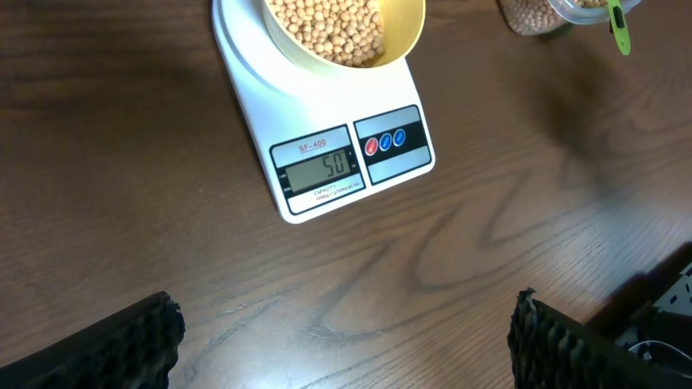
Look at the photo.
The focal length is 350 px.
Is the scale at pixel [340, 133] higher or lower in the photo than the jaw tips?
higher
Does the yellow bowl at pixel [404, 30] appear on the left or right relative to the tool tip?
right
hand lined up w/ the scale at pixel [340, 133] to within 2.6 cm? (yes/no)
yes
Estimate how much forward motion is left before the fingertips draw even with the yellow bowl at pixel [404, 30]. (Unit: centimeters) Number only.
21.5
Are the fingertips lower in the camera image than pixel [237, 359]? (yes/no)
no
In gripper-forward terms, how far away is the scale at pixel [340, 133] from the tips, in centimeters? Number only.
20.8
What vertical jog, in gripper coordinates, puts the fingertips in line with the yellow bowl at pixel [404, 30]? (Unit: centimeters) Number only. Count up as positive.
6.7
